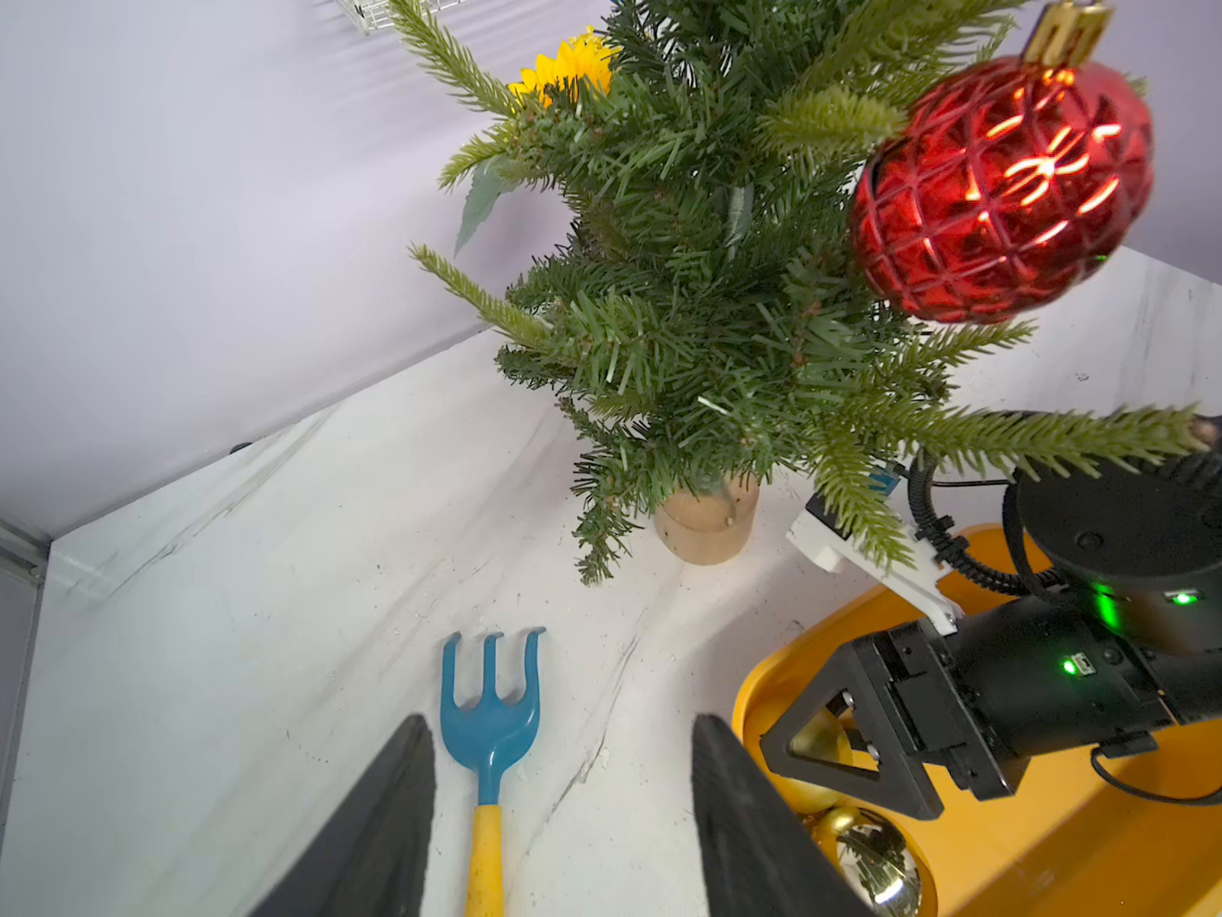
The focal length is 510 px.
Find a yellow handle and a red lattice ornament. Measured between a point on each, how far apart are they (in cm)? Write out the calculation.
Yellow handle: pixel (486, 873), depth ≈ 29.4 cm
Red lattice ornament: pixel (1001, 202), depth ≈ 12.1 cm
Gap in the image plane ≈ 31.9 cm
Depth gap = 29.4 − 12.1 = 17.3 cm
Straight-line distance = √(gap in the image plane² + depth gap²) = √(31.9² + 17.3²) = 36.3 cm
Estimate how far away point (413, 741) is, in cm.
8.3
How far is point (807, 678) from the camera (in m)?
0.31
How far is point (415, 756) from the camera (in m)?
0.08
